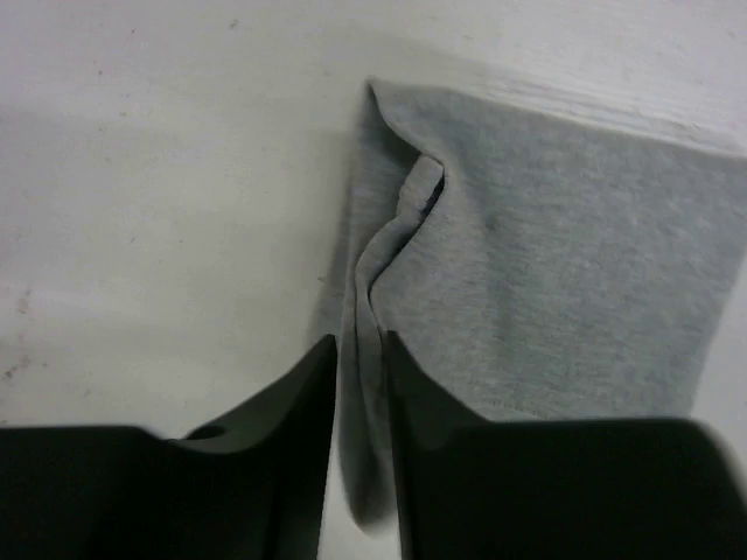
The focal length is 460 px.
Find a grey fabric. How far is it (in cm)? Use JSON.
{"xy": [551, 259], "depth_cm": 22.2}
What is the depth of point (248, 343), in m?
0.258
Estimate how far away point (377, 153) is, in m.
0.229
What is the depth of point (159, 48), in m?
0.236
